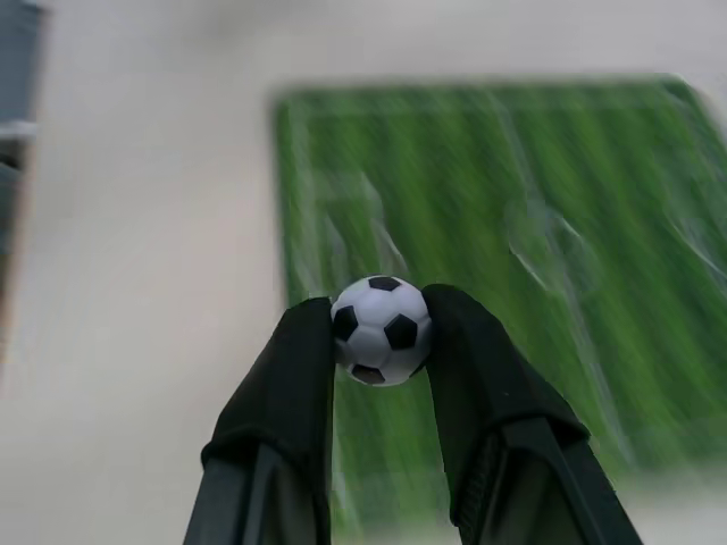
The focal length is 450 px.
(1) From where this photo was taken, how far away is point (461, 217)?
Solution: around 20.1 cm
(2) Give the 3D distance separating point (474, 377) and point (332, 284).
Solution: around 12.1 cm
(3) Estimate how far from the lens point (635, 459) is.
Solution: around 16.4 cm
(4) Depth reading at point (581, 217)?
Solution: around 20.7 cm
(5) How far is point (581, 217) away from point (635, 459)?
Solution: around 10.4 cm
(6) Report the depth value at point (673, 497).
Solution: around 16.1 cm
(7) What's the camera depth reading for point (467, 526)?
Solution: around 6.9 cm
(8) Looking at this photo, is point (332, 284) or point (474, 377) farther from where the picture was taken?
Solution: point (332, 284)
